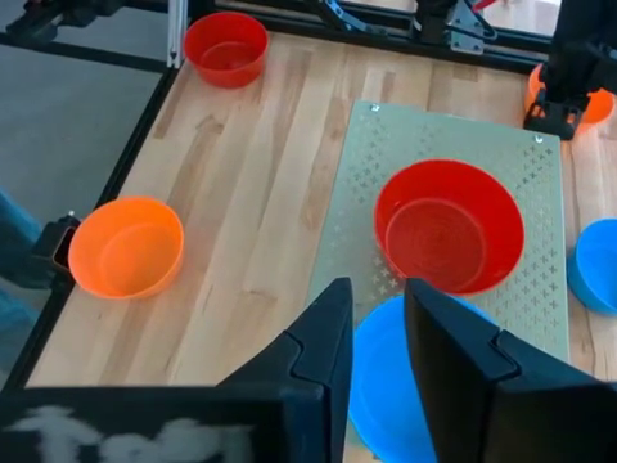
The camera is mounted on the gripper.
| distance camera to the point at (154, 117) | 0.60m |
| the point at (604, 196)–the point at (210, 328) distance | 0.53m |
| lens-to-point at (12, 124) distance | 1.64m |
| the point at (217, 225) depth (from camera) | 0.53m |
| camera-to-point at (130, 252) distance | 0.51m |
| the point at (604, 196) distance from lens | 0.53m |
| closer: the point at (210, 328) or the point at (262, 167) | the point at (210, 328) |
